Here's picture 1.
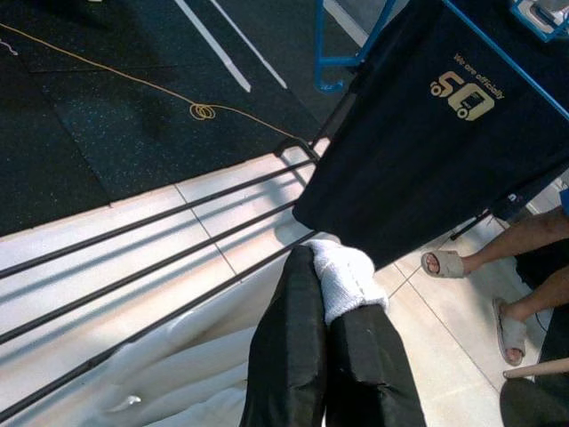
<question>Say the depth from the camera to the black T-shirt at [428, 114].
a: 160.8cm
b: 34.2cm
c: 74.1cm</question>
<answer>c</answer>
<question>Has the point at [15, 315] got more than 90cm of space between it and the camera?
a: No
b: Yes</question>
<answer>a</answer>
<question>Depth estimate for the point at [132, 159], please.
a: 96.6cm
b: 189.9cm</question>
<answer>a</answer>
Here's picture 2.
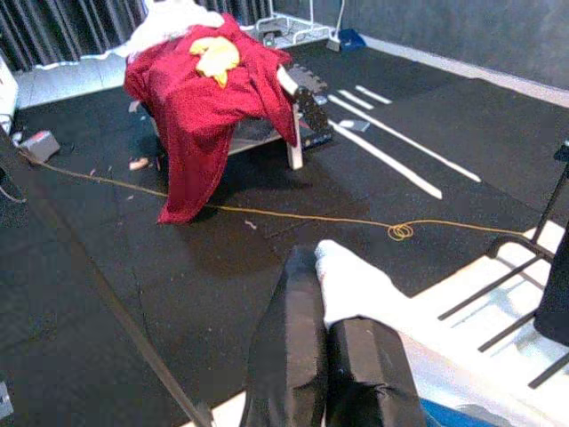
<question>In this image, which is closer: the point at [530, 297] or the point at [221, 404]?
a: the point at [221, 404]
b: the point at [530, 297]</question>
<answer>a</answer>
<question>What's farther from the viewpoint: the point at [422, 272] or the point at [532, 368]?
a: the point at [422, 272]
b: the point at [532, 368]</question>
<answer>a</answer>
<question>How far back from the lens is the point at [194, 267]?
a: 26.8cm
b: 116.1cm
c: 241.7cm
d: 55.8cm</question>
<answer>b</answer>
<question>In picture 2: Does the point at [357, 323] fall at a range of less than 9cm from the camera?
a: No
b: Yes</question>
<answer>b</answer>
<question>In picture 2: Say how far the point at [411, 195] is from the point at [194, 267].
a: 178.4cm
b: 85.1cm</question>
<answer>b</answer>
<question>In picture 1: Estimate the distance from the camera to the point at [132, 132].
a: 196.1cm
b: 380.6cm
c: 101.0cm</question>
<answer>c</answer>
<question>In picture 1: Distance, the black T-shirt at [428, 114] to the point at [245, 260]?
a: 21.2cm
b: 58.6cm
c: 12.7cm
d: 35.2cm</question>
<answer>b</answer>
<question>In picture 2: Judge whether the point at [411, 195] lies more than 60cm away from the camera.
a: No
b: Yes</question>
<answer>b</answer>
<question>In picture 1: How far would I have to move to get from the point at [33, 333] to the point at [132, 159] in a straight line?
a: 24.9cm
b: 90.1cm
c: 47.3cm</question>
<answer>c</answer>
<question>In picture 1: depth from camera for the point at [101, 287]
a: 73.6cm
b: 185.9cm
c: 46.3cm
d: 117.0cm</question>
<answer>a</answer>
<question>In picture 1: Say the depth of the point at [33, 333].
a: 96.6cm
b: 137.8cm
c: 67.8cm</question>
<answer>c</answer>
